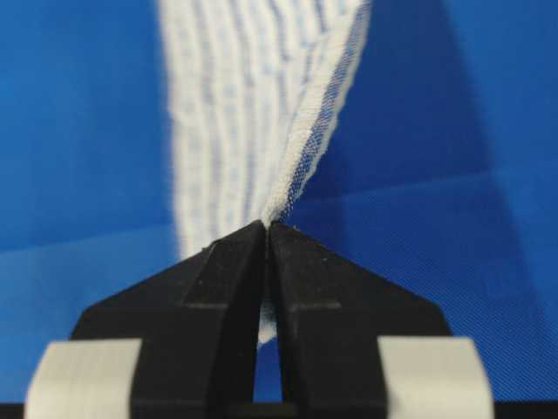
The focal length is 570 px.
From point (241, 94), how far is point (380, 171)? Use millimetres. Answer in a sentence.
Point (241, 94) and point (380, 171) are 87 mm apart.
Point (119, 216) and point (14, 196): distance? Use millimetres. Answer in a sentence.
Taking depth into account, point (119, 216) and point (14, 196) are 67 mm apart.
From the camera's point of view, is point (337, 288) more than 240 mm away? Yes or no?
No
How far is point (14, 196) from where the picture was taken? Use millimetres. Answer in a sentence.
Point (14, 196) has a depth from the camera of 321 mm.
